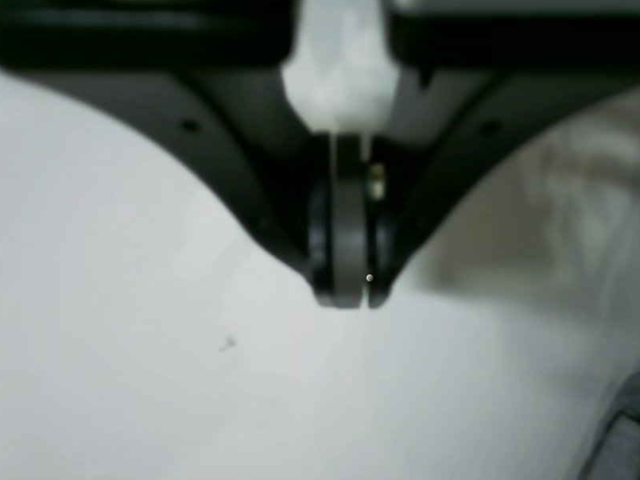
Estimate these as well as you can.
Of the two, the spot at (x=394, y=315) and the spot at (x=124, y=276), the farther is the spot at (x=394, y=315).
In this image, the depth of the spot at (x=438, y=436) is roughly 243 mm.
Weighing the spot at (x=286, y=373) against the spot at (x=319, y=222) for camera distance, the nearer is the spot at (x=319, y=222).
